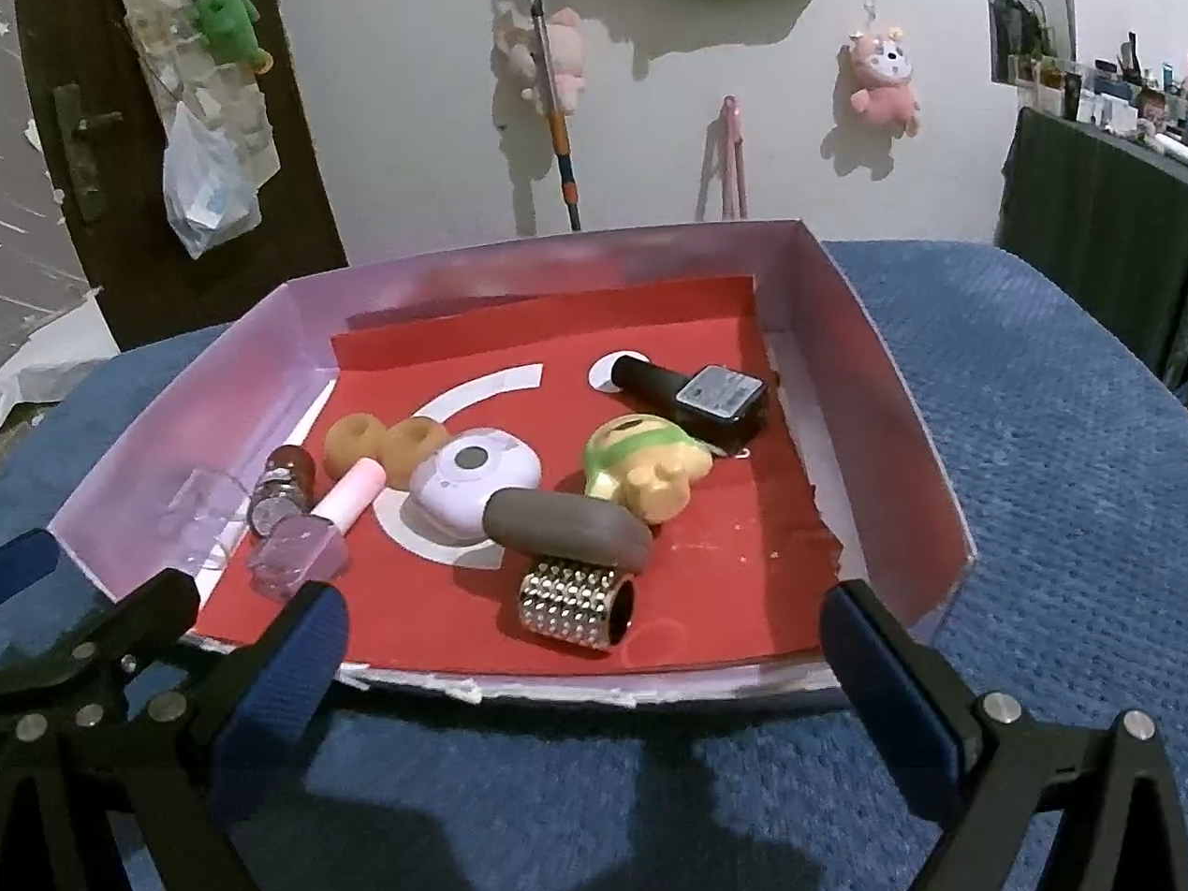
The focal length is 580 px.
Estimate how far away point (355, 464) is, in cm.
24.9
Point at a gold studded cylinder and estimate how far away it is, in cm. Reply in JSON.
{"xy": [577, 603], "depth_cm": 16.3}
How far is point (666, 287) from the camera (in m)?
0.301
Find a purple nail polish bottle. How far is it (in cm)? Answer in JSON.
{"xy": [305, 542], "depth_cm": 20.3}
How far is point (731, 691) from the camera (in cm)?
12.0
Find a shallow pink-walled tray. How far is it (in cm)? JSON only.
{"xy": [890, 372], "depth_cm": 15.8}
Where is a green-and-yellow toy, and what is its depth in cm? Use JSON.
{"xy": [647, 470], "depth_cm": 19.1}
